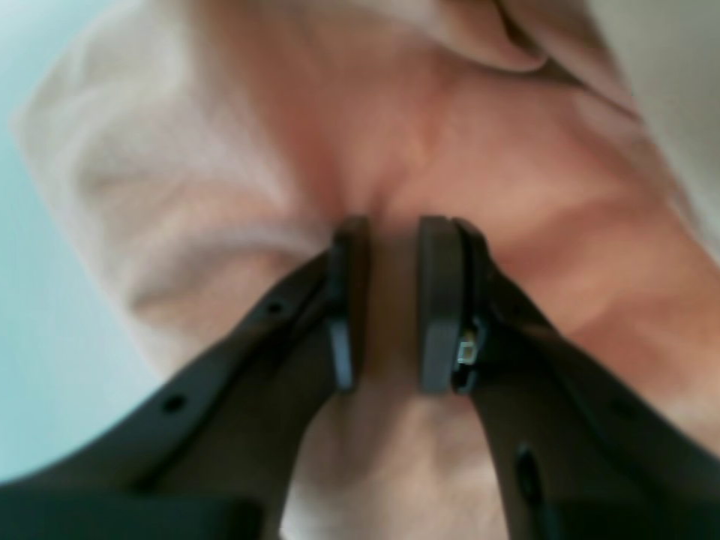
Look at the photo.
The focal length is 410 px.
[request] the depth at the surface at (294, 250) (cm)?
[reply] 11.2 cm.
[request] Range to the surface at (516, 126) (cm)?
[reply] 11.3 cm.
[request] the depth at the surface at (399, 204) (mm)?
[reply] 114 mm.
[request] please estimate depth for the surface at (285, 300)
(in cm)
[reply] 8.7 cm.
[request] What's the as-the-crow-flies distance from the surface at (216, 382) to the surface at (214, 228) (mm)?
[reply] 55 mm.
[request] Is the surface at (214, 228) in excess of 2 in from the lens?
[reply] Yes.
